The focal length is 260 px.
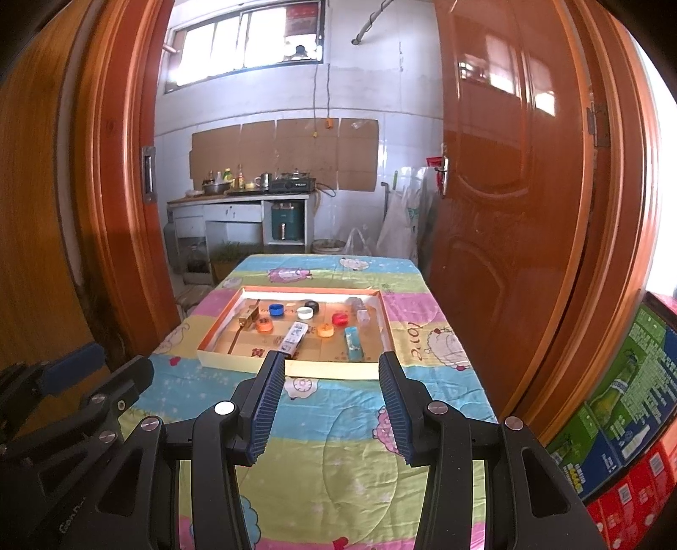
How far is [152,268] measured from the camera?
37.7 centimetres

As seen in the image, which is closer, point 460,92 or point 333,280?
point 333,280

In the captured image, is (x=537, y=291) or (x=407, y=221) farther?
(x=407, y=221)

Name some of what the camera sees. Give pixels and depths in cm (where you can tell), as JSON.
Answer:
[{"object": "teal lighter", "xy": [353, 343], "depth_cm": 41.5}, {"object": "white cartoon lighter", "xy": [294, 336], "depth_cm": 42.0}, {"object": "kitchen counter", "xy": [241, 199], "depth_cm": 172.3}, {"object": "colourful cartoon cloth", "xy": [339, 461], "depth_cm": 24.0}, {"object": "shallow orange-rimmed cardboard tray", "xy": [288, 368]}]

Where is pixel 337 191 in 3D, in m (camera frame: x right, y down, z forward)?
(0.036, -0.865, 2.175)

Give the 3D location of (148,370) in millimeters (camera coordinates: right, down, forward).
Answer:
(-105, 46, 116)

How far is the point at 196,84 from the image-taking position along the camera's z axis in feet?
5.72

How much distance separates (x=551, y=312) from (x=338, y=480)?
55.1cm

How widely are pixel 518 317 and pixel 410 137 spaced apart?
1979 millimetres

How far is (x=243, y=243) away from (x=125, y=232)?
1.97 meters

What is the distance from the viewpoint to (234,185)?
2138 millimetres

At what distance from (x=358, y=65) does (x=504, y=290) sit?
7.426ft

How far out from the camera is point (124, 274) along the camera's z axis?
1.045ft

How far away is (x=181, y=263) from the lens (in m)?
2.07

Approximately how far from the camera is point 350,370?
0.35m

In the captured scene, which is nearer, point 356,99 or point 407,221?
point 407,221

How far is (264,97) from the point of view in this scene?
72.26 inches

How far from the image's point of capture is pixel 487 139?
642mm
